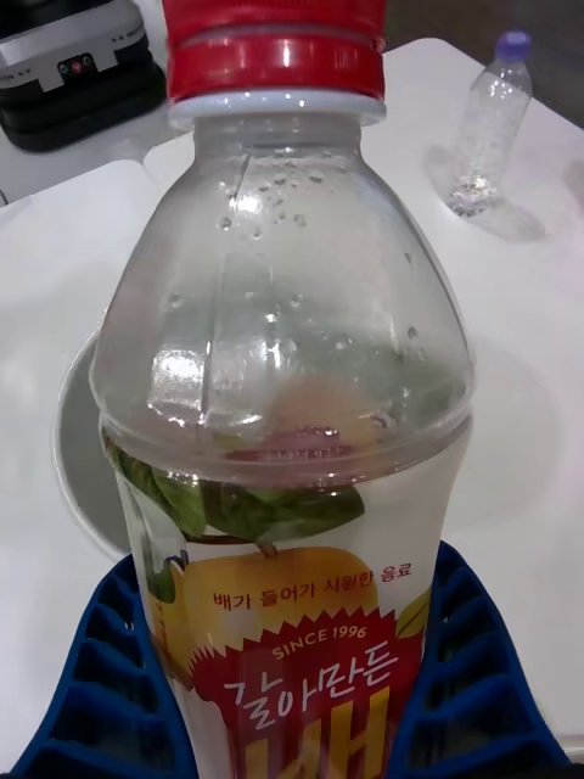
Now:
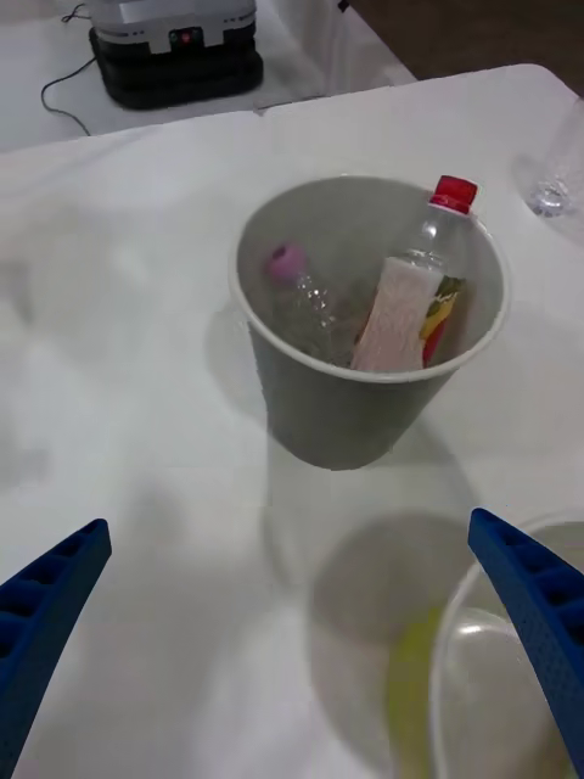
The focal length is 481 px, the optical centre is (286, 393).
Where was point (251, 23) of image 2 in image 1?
[142, 37]
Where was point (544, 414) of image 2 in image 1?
[503, 460]
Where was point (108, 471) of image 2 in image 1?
[19, 645]
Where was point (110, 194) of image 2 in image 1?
out of view
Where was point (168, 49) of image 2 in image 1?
[61, 82]
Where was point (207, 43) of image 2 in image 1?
[100, 67]
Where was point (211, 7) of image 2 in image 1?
[95, 30]
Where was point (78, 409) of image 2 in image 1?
out of view
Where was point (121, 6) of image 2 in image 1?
[1, 47]
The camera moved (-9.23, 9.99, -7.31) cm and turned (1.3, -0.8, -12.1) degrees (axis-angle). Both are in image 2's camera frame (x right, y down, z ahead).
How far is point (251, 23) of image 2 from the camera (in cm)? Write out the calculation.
Same point in image 1: (142, 37)
Lens distortion: too large to triangulate
Depth by eye ~ 194.9 cm
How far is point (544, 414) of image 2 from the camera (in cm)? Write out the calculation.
Same point in image 1: (503, 460)
Lens distortion: small
With the camera's turn undone = (503, 460) rotated by (-1.3, 0.8, 12.1) degrees = (492, 517)
Parallax in y = 517 - 414 = 103 px
Pixels from centre = 517 - 393 = 124 px
Depth = (focal length * move down - pixels from centre * move ahead) / parallax = (481 * 9.99 - 124 * (-7.31)) / 103 = (4805.19 - (-906.44)) / 103 = 5711.63 / 103 = 55.5 cm
